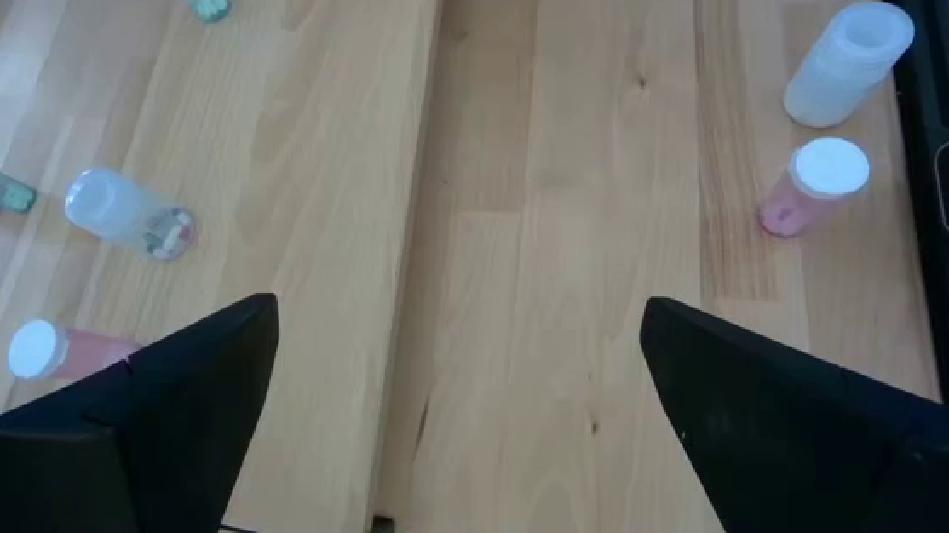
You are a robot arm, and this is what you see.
Could you estimate how far the pink bottle at (827,174) is from the fingertips of the gripper?
a) 0.310 metres
b) 0.209 metres
c) 0.095 metres
d) 0.141 metres
b
Which side of the fingers is the white cap at (40,343) on, and how far over?
a) 0.181 metres left
b) 0.181 metres right
a
How far off is the white cap at (40,343) from whoever took this picture?
a) 0.251 metres
b) 0.132 metres
a
Up or down, in the image from the gripper's camera, to point the fingers at the white cap at (40,343)?
a) down
b) up
a
